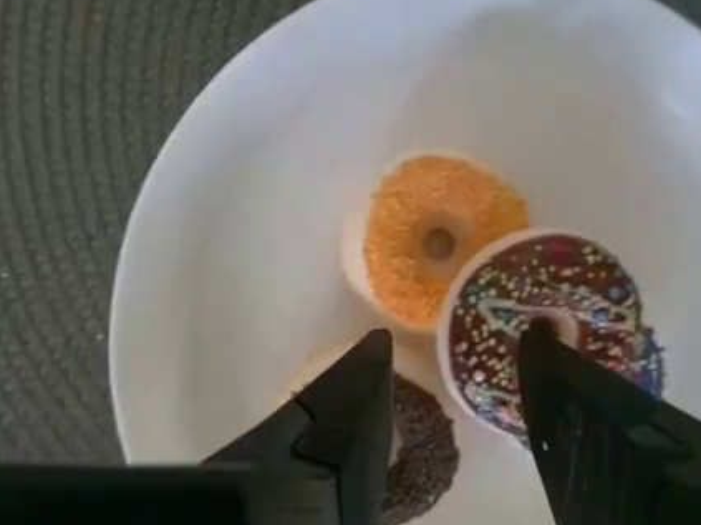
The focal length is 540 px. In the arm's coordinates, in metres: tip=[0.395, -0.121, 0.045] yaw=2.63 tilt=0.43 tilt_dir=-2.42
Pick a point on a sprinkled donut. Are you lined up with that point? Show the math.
Sprinkled donut: at (502, 355)
Where the gripper would land: (441, 357)
Error right in the picture ~ 0.014 m
Error up in the picture ~ 0.000 m
Picture right, in the arm's axes = (cos(yaw), sin(yaw)) = (cos(2.63), sin(2.63)) = (-0.872, 0.490)
Picture up, in the arm's axes = (-sin(yaw), cos(yaw)) = (-0.490, -0.872)
Move = error right * picture right + error up * picture up = 0.014 * (-0.872, 0.490) + 0.000 * (-0.490, -0.872) = (-0.012, 0.007) m
New position = tip + move = (0.395, -0.121) + (-0.012, 0.007) = (0.383, -0.114) m
Length of the move = sqrt((-0.012)**2 + 0.007**2) = 0.014 m
Lined up (within 0.02 m)? 0.014 < 0.02, so yes
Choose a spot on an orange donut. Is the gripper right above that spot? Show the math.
Orange donut: at (436, 237)
Where the gripper would land: (441, 357)
Error right in the picture ~ 0.002 m
Error up in the picture ~ 0.027 m
Picture right, in the arm's axes = (cos(yaw), sin(yaw)) = (cos(2.63), sin(2.63)) = (-0.872, 0.490)
Picture up, in the arm's axes = (-sin(yaw), cos(yaw)) = (-0.490, -0.872)
Move = error right * picture right + error up * picture up = 0.002 * (-0.872, 0.490) + 0.027 * (-0.490, -0.872) = (-0.015, -0.023) m
New position = tip + move = (0.395, -0.121) + (-0.015, -0.023) = (0.380, -0.144) m
Length of the move = sqrt((-0.015)**2 + (-0.023)**2) = 0.027 m
Lined up (within 0.02 m)? 0.027 >= 0.02, so no
